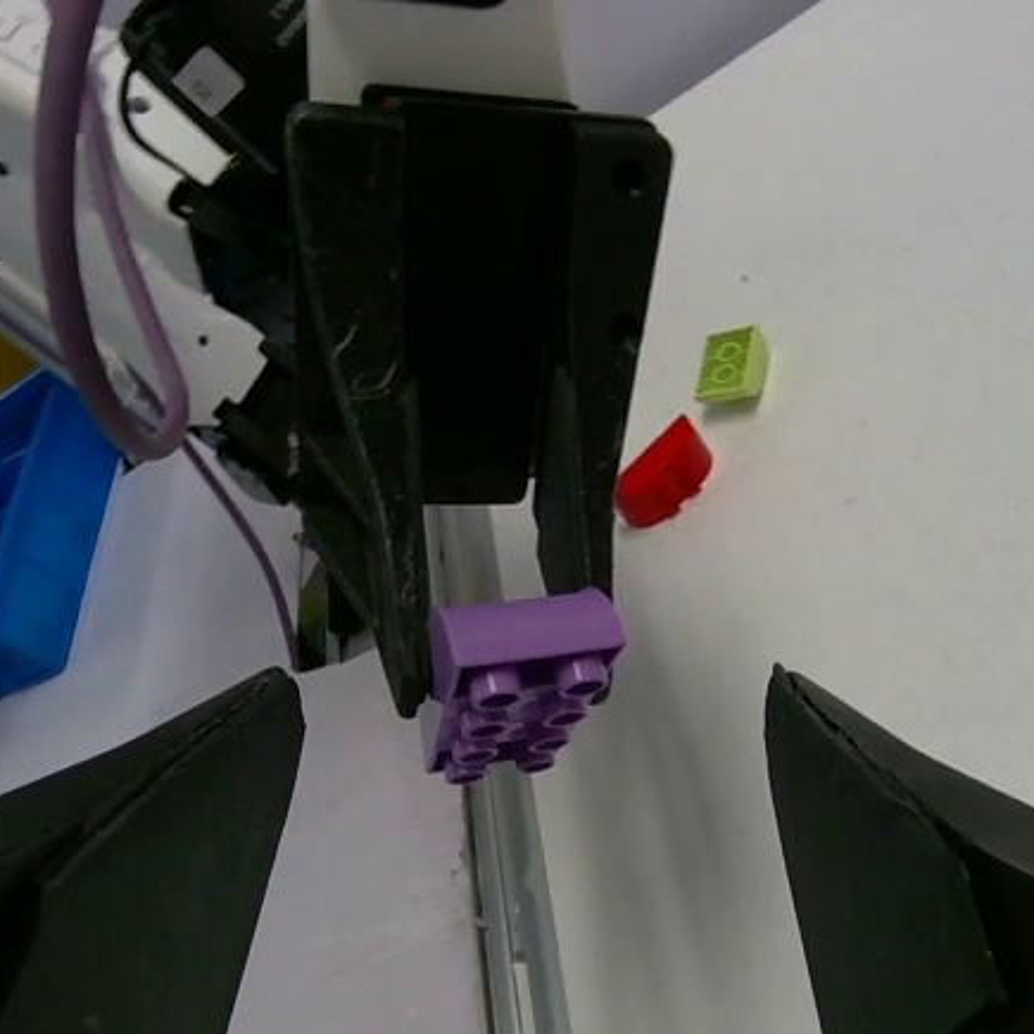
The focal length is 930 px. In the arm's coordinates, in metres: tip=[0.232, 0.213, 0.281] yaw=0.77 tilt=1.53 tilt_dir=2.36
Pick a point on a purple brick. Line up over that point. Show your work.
Purple brick: at (521, 666)
Spot straight below the gripper: (911, 1012)
Offset right in the picture ≈ -0.011 m
Offset up in the picture ≈ 0.015 m
Picture right, in the arm's axes = (cos(yaw), sin(yaw)) = (cos(0.77), sin(0.77)) = (0.718, 0.696)
Picture up, in the arm's axes = (-sin(yaw), cos(yaw)) = (-0.696, 0.718)
Move = offset right × picture right + offset up × picture up = -0.011 × (0.718, 0.696) + 0.015 × (-0.696, 0.718) = (-0.018, 0.003) m
Goal = tip + move = (0.232, 0.213) + (-0.018, 0.003) = (0.214, 0.216) m
Distance to move = √((-0.018)² + 0.003²) = 0.018 m
Already lined up (within 0.02 m)? 0.018 < 0.02, so yes
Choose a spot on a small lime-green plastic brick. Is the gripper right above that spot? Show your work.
Small lime-green plastic brick: at (733, 369)
Spot straight below the gripper: (911, 1012)
Offset right in the picture ≈ -0.024 m
Offset up in the picture ≈ 0.333 m
Picture right, in the arm's axes = (cos(yaw), sin(yaw)) = (cos(0.77), sin(0.77)) = (0.718, 0.696)
Picture up, in the arm's axes = (-sin(yaw), cos(yaw)) = (-0.696, 0.718)
Move = offset right × picture right + offset up × picture up = -0.024 × (0.718, 0.696) + 0.333 × (-0.696, 0.718) = (-0.249, 0.222) m
Goal = tip + move = (0.232, 0.213) + (-0.249, 0.222) = (-0.017, 0.435) m
Distance to move = √((-0.249)² + 0.222²) = 0.334 m
Lined up (within 0.02 m)? 0.334 ≥ 0.02, so no
